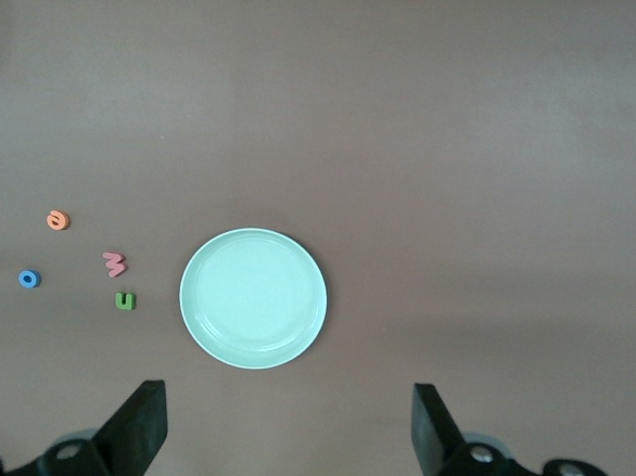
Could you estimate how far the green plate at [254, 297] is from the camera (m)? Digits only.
0.587
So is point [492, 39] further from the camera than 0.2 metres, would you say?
Yes
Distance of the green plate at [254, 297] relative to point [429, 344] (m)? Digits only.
0.257
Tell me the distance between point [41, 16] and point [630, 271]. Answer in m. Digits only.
0.852
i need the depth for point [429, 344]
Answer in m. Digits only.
0.596
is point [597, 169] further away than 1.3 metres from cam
No
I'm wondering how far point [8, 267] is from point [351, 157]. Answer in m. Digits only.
0.507
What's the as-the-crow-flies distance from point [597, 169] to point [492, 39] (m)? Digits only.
0.221
